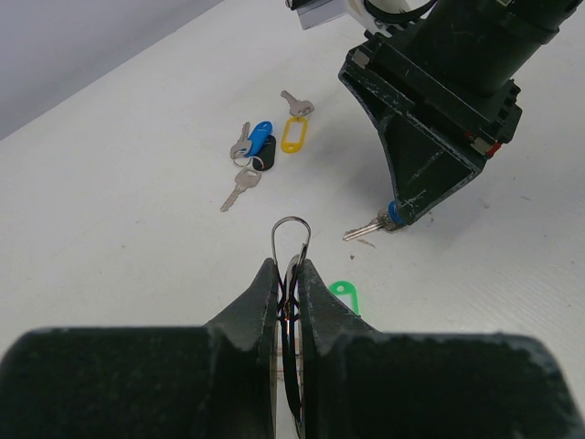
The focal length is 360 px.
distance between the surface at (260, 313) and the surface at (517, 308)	8.5 in
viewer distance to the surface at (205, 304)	11.1 in
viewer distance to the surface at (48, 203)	15.2 in
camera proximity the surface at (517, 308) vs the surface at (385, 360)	the surface at (385, 360)
